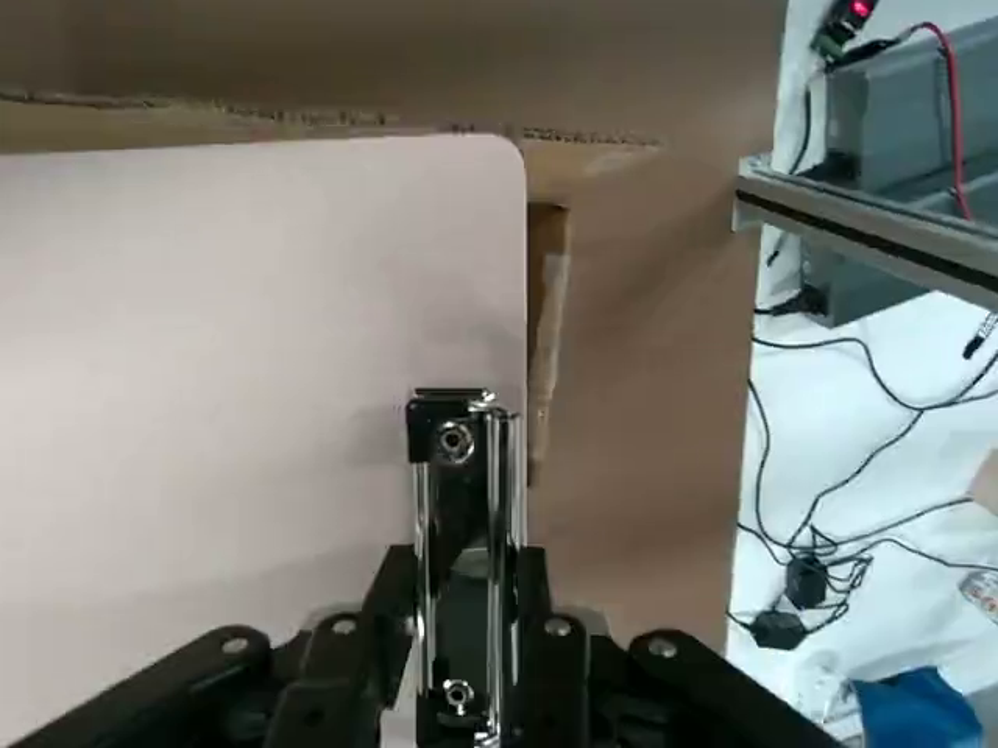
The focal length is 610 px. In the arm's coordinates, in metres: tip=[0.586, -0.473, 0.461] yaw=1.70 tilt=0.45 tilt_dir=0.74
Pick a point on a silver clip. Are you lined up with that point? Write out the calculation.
Silver clip: at (456, 538)
Where the gripper would land: (469, 578)
Gap right in the image ~ -0.003 m
Gap up in the image ~ 0.018 m
Image right, in the arm's axes = (cos(yaw), sin(yaw)) = (cos(1.70), sin(1.70)) = (-0.129, 0.992)
Image up, in the arm's axes = (-sin(yaw), cos(yaw)) = (-0.992, -0.129)
Move = gap right * image right + gap up * image up = -0.003 * (-0.129, 0.992) + 0.018 * (-0.992, -0.129) = (-0.017, -0.005) m
New position = tip + move = (0.586, -0.473) + (-0.017, -0.005) = (0.569, -0.478) m
Distance to move = sqrt((-0.017)**2 + (-0.005)**2) = 0.018 m
Lined up (within 0.02 m)? 0.018 < 0.02, so yes
